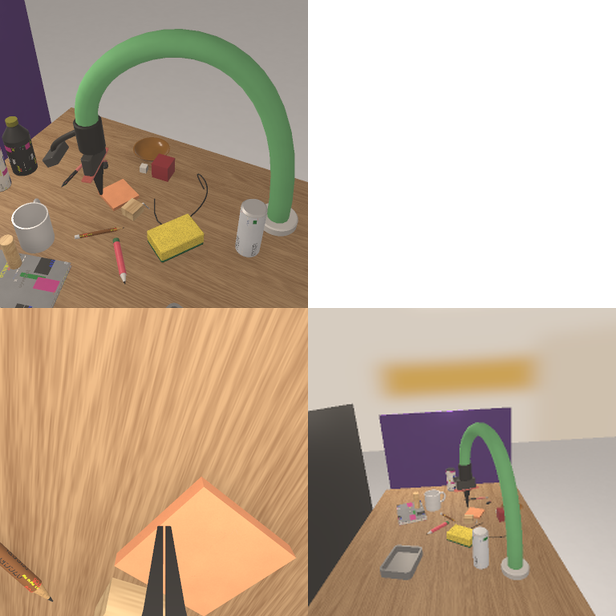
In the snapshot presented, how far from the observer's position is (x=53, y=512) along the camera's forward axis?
0.16 meters

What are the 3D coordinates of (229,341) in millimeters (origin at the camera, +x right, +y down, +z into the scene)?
(31, -50, 111)

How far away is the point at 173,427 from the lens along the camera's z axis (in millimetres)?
130

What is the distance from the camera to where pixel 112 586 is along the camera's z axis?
17.8 cm

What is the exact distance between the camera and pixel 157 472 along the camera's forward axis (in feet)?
0.47

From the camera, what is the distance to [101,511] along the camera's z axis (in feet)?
0.51

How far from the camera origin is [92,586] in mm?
189

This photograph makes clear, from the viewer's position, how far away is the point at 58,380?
0.12m

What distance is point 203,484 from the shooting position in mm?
137

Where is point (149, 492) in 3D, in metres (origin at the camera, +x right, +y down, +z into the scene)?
(-0.003, 0.017, 0.149)

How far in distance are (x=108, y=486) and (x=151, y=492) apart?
23 millimetres

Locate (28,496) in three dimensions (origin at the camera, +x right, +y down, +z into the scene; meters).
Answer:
(-0.070, 0.019, 0.153)

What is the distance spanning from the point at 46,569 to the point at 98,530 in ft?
0.17

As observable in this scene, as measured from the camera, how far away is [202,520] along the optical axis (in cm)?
14.5
